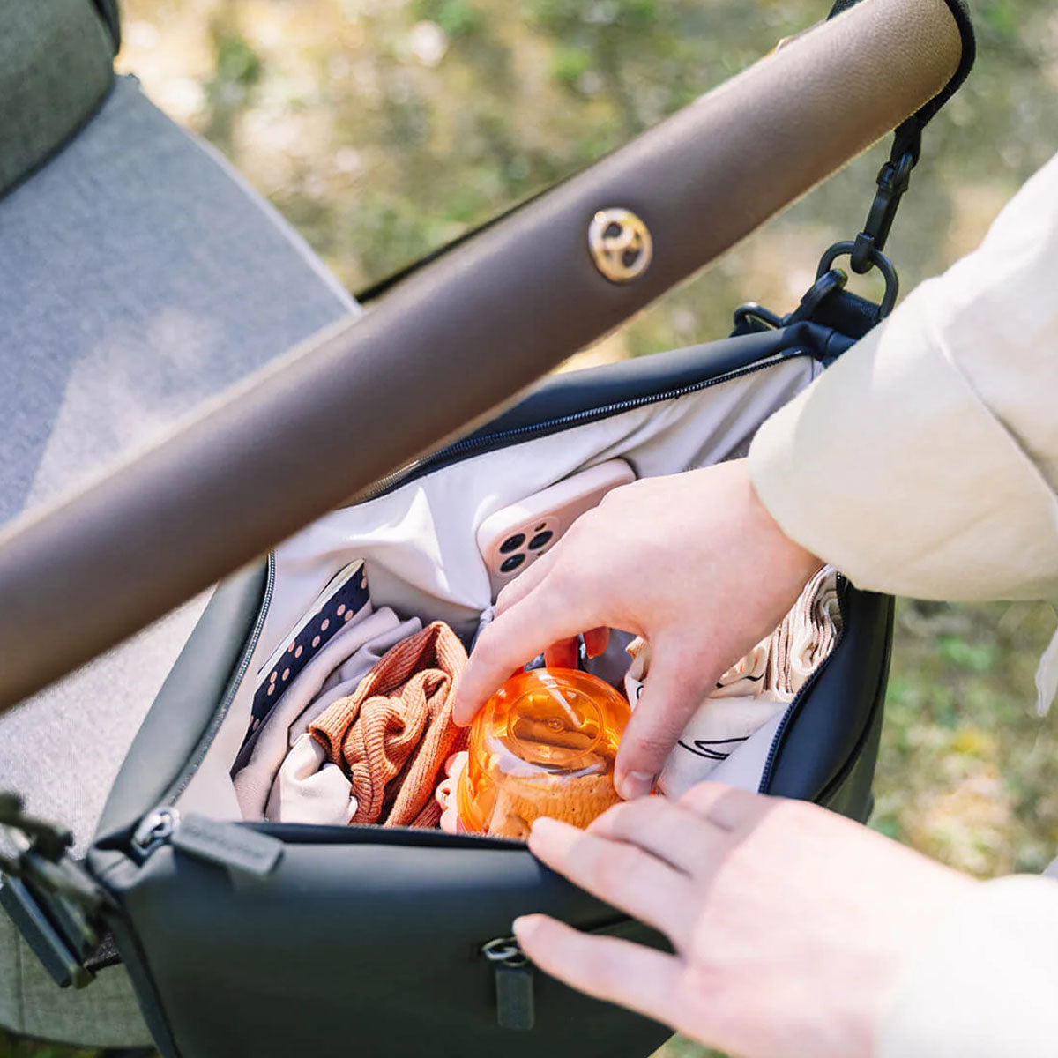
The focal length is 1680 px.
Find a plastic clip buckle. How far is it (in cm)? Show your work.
Location: (882, 212)
Edges: (857, 274), (908, 150)
Size in pixels = sqrt((908 - 857)^2 + (274 - 150)^2) = 134 px
Physical size: about 6.8 cm
Depth = focal length * physical size / size in pixels = 1680 * 6.8 / 134 = 85.3 cm
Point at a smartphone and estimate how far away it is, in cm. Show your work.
Location: (543, 520)
Edges: (486, 562), (623, 461)
Size in pixels = sqrt((623 - 486)^2 + (562 - 461)^2) = 170 px
Physical size: about 9.4 cm
Depth = focal length * physical size / size in pixels = 1680 * 9.4 / 170 = 92.9 cm
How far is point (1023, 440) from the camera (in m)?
0.714
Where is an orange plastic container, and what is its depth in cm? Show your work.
Location: (543, 753)
Edges: (466, 827), (608, 683)
Size in pixels = sqrt((608 - 466)^2 + (827 - 683)^2) = 202 px
Physical size: about 10.1 cm
Depth = focal length * physical size / size in pixels = 1680 * 10.1 / 202 = 84.0 cm
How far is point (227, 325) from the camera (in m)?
1.149
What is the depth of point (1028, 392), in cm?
70.2
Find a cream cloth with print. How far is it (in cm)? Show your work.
Location: (747, 684)
Edges: (658, 778), (836, 602)
Size in pixels = sqrt((836 - 658)^2 + (778 - 602)^2) = 250 px
Physical size: about 12.6 cm
Depth = focal length * physical size / size in pixels = 1680 * 12.6 / 250 = 84.7 cm
